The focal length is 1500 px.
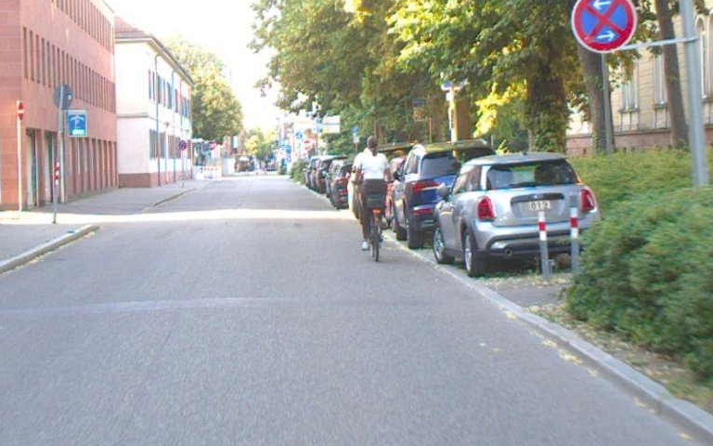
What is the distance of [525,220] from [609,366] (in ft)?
25.0

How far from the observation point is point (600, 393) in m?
9.96

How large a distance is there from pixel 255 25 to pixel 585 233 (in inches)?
2039

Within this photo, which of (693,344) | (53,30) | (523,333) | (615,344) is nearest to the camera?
(693,344)

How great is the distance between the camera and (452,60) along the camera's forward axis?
36179 millimetres

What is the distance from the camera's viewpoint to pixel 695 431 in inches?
339

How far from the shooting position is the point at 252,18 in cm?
6630

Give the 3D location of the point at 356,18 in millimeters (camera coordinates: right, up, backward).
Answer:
(17, 6068, -46486)

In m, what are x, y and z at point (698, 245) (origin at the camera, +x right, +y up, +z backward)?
(2.43, -0.15, -10.79)

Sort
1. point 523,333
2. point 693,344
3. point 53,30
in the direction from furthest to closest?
point 53,30 → point 523,333 → point 693,344

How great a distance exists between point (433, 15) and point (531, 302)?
2218 cm

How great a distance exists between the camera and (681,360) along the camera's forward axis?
10531 mm

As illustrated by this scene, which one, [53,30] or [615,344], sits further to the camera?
[53,30]

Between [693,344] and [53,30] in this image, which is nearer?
[693,344]

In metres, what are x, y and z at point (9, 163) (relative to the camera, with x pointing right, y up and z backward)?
(-10.64, 1.74, -45.59)

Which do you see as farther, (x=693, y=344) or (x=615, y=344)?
(x=615, y=344)

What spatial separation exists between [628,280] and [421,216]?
12188 millimetres

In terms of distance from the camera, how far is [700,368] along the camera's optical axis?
9.81m

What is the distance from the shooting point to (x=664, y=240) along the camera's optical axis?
1127 centimetres

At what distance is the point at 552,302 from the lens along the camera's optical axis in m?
15.1

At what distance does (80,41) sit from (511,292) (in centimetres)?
4905

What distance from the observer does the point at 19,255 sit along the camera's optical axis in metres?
25.3

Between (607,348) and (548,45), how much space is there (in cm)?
2484
